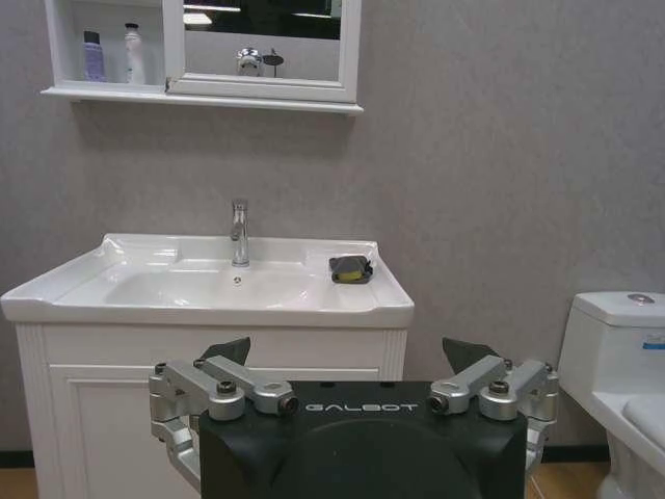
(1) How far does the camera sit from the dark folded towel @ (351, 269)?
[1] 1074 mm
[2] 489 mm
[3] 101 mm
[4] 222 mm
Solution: 1
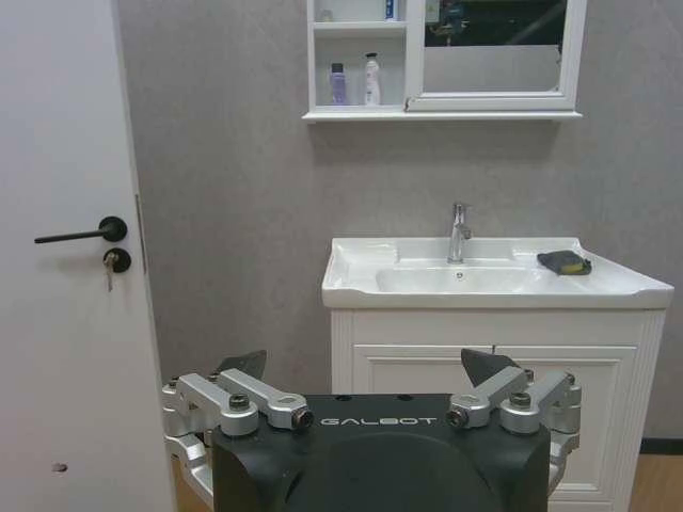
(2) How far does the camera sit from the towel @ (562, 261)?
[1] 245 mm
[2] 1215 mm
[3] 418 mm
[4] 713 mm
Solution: 2
